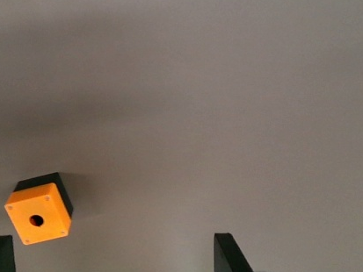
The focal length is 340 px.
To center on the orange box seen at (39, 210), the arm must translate left.
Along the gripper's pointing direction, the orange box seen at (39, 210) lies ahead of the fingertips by 32 cm.
